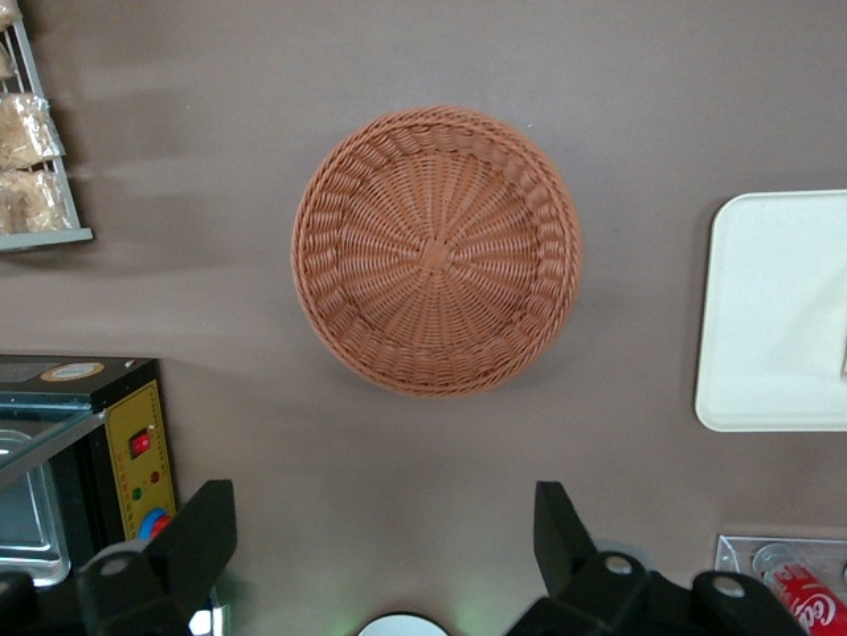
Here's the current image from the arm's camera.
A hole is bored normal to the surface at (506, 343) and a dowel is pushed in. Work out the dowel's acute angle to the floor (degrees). 40
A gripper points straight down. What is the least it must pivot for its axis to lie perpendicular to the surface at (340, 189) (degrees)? 57
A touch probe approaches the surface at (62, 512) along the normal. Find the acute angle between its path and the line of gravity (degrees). 11
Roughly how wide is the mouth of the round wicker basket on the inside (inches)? 10.8
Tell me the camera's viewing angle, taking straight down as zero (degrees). 15
